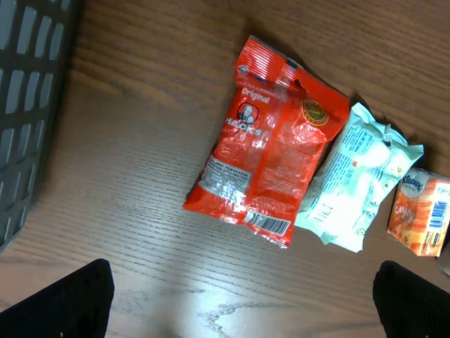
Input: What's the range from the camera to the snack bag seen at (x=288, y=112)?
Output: 0.258 m
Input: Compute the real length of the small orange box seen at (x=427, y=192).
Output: 0.073 m
